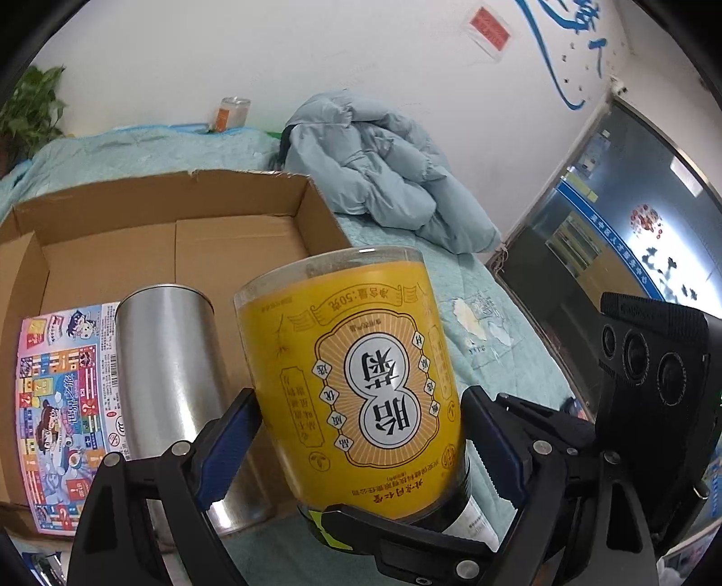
What's the camera's distance to the bundled light blue jacket @ 375,171? Answer in m. Reply in plain English.
It's roughly 0.43 m from the lens.

What is the depth value of the open cardboard box @ 253,194? Answer in m. Reply in plain English.
Close to 0.32 m.

Is it the case that the steel canister @ 167,370 lies farther from the camera than point 516,307? True or false?
false

Depth estimate for point 223,127, please. Answer in m. Reply in plain English.
Roughly 0.54 m from the viewpoint.

